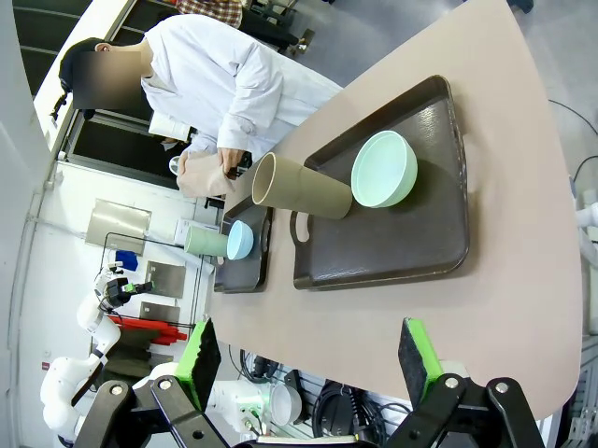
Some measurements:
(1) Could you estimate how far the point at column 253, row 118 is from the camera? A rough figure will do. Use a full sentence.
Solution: The distance from the camera to the point at column 253, row 118 comes out to 0.92 meters.
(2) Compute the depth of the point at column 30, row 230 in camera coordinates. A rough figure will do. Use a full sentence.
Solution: Measured from the camera, the point at column 30, row 230 is 3.24 meters away.
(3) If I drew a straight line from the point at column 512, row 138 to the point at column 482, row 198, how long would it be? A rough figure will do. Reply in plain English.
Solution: Straight-line distance, the point at column 512, row 138 to the point at column 482, row 198: 0.09 meters.
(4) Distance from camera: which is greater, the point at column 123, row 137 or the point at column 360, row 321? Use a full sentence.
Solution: Of the pair the point at column 123, row 137 and the point at column 360, row 321, the one farther out is the point at column 123, row 137.
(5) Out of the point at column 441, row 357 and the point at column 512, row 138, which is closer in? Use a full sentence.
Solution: Comparing the point at column 441, row 357 with the point at column 512, row 138, the nearer to the camera is the point at column 512, row 138.
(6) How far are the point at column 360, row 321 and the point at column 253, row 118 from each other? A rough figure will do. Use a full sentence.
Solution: As the crow flies, the point at column 360, row 321 to the point at column 253, row 118 is 0.63 meters.
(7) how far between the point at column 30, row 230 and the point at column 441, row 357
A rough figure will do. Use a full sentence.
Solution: The real-world distance between the point at column 30, row 230 and the point at column 441, row 357 is approximately 4.39 meters.
